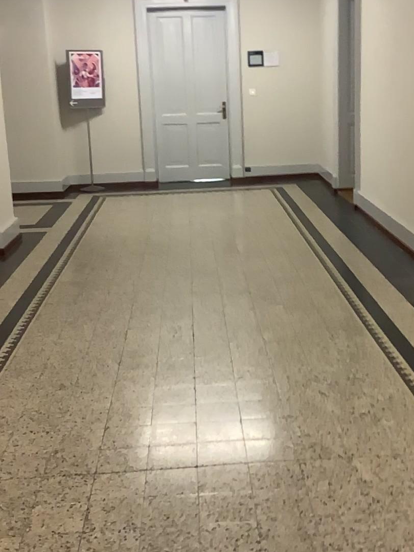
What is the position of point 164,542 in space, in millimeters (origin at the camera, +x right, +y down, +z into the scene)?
(-140, 877, 2764)

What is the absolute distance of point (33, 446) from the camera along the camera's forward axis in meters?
3.49

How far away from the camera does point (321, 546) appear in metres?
2.70

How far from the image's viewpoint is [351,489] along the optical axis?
3036 millimetres

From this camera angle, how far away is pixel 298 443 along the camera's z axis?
11.2ft

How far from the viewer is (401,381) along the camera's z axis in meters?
3.98

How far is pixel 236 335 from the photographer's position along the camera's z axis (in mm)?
4717

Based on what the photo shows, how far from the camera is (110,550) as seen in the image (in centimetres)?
274

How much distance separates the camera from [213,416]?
12.2 ft

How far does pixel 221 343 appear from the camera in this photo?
4.61 meters
